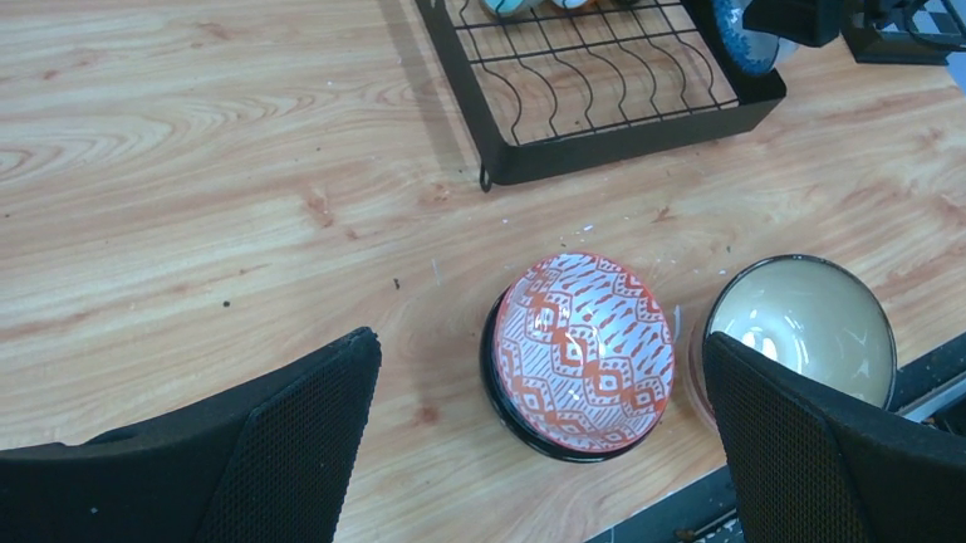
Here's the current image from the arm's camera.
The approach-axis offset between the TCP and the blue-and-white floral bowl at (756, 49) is thirty-two centimetres.
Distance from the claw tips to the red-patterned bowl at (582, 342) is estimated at twenty-two centimetres.
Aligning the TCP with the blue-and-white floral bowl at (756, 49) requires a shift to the right.
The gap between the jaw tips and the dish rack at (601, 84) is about forty-two centimetres.
